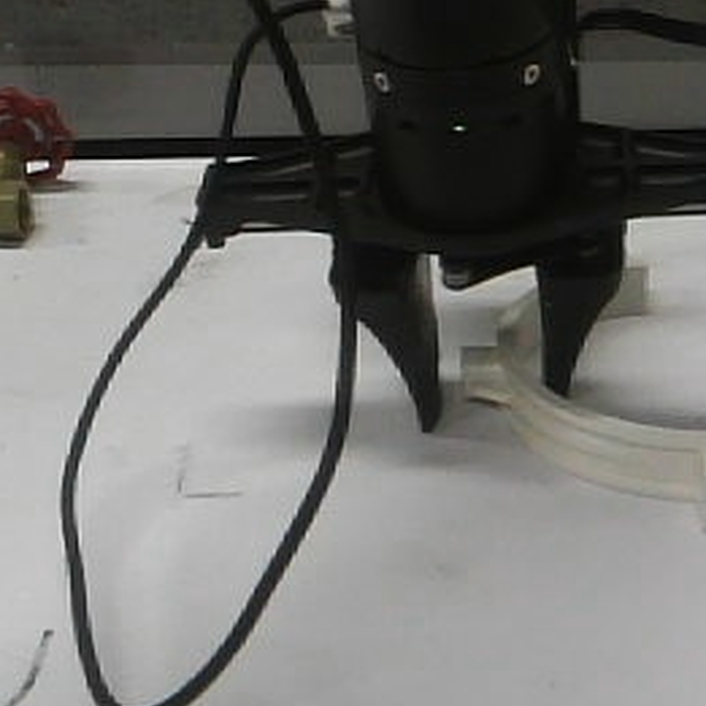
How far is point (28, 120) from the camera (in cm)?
59.7
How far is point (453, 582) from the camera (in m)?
0.366
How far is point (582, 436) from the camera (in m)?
0.402
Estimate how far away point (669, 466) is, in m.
0.393
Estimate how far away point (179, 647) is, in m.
0.342
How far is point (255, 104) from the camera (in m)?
0.657
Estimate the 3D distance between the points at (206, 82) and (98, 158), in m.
0.067
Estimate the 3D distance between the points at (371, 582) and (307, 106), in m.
0.342
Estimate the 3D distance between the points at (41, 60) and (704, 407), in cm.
37.7
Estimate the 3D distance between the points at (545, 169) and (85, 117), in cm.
35.8
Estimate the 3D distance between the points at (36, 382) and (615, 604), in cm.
22.5
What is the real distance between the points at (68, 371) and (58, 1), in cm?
22.2
